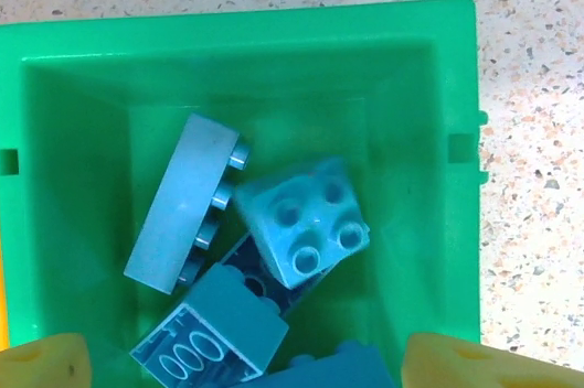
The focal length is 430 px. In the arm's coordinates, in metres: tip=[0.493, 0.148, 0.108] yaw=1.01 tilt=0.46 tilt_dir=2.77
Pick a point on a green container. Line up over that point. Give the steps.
Green container: pixel (371, 85)
Going straight down, the gripper lands at: (257, 303)
Gap right in the picture ≈ 0.039 m
Gap up in the picture ≈ 0.070 m
Picture right, in the arm's axes = (cos(yaw), sin(yaw)) = (cos(1.01), sin(1.01)) = (0.532, 0.847)
Picture up, in the arm's axes = (-sin(yaw), cos(yaw)) = (-0.847, 0.532)
Move = gap right × picture right + gap up × picture up = 0.039 × (0.532, 0.847) + 0.070 × (-0.847, 0.532) = (-0.039, 0.070) m
Target = tip + move = (0.493, 0.148) + (-0.039, 0.070) = (0.454, 0.218) m
Distance to move = √((-0.039)² + 0.070²) = 0.080 m
Lined up before the move (within 0.02 m)? 0.080 ≥ 0.02, so no
